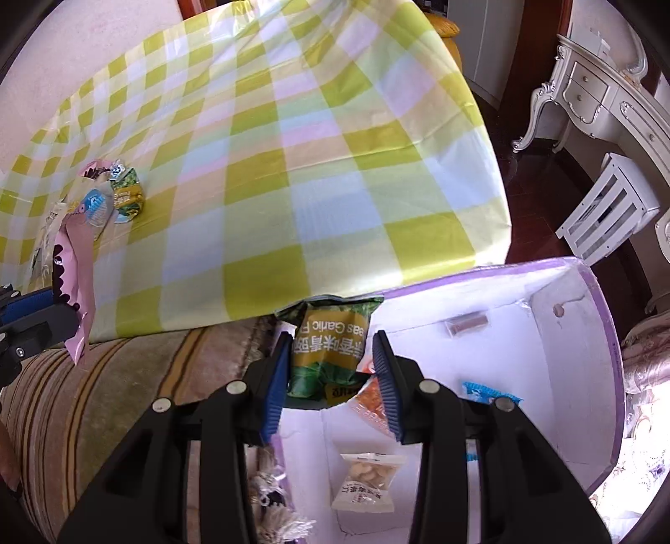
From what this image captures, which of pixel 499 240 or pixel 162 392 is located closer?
pixel 162 392

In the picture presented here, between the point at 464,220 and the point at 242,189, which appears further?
the point at 242,189

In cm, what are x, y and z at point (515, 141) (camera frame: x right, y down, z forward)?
(98.8, -72.9, 100.3)

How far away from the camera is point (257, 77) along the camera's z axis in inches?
11.38

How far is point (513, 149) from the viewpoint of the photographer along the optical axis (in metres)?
1.038

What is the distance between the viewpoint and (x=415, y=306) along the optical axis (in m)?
0.209

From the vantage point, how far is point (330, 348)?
4.05 inches

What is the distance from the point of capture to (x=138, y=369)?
0.390 feet

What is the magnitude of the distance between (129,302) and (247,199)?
13.3 cm

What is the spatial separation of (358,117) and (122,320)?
0.935 ft

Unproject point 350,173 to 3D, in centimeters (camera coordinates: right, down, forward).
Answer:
(1.3, -8.1, 19.3)

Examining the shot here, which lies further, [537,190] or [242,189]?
[537,190]

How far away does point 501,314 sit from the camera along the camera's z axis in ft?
0.875

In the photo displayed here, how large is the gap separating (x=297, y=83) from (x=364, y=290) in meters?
0.289

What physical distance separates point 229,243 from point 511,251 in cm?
98.7

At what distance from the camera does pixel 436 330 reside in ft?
0.878

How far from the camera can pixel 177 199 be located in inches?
7.99

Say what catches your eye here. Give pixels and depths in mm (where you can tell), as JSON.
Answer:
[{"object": "green garlic-pea packet", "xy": [331, 347], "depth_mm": 103}, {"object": "nut packet", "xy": [369, 481], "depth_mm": 192}, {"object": "orange packet", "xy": [370, 397], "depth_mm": 209}, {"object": "blue packet", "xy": [489, 390], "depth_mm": 216}, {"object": "striped rug", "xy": [126, 377], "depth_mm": 111}, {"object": "white box", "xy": [595, 319]}]
